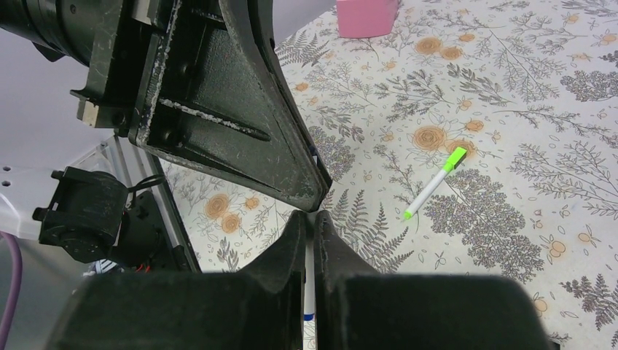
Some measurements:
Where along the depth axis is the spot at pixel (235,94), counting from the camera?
14 cm
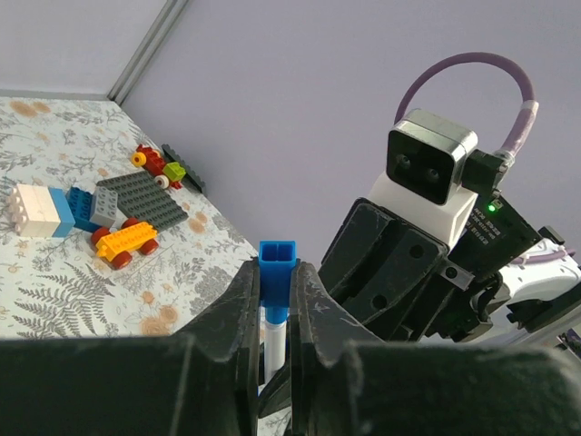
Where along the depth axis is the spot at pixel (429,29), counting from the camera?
73 cm
